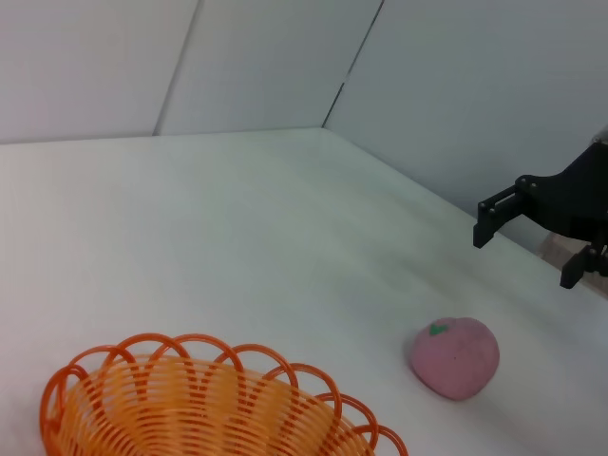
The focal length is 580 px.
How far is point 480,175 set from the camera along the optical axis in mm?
845

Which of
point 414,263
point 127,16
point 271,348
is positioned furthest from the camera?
point 414,263

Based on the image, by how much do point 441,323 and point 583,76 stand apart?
0.499 metres

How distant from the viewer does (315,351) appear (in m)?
0.399

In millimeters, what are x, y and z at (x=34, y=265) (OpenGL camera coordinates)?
(-161, -21, -357)

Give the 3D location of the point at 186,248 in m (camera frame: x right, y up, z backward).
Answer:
(-0.085, -0.014, -0.444)

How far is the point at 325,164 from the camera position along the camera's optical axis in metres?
0.767

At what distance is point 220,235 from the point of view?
19.05 inches

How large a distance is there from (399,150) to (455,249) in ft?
0.837

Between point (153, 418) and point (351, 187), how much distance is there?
1.611 feet

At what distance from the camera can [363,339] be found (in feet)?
1.434

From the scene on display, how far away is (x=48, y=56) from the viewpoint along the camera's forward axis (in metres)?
0.452

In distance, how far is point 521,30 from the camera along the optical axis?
0.778 metres

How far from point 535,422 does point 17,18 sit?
18.79 inches

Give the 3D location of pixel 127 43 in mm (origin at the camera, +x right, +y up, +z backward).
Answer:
(-148, 163, -507)

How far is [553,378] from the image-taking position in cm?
51.1

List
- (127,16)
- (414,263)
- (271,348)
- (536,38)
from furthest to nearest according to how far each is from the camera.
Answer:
1. (536,38)
2. (414,263)
3. (127,16)
4. (271,348)

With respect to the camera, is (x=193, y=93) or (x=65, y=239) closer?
(x=65, y=239)

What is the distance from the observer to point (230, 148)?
0.668 m

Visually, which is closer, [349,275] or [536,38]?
[349,275]

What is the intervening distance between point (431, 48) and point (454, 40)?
0.110 feet

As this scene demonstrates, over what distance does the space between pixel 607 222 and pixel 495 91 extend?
0.444m

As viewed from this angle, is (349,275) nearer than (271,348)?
No
